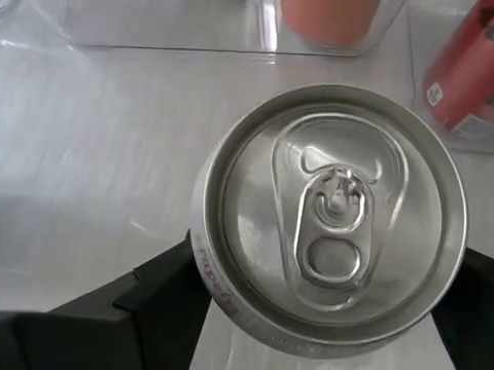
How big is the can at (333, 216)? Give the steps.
Physical size ≈ 6.4 cm
Edge pixels: (231, 318), (425, 125)
Size in pixels = √((425 − 231)² + (318 − 125)²) = 274 px
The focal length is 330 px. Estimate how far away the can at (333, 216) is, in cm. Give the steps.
Depth = focal length × physical size ÷ size in pixels = 330 × 6.4 ÷ 274 = 7.7 cm
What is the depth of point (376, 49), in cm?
24.4
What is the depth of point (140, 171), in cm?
20.2
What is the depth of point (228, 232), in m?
0.075
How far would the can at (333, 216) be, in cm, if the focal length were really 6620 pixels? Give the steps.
Depth = focal length × physical size ÷ size in pixels = 6620 × 6.4 ÷ 274 = 154.6 cm
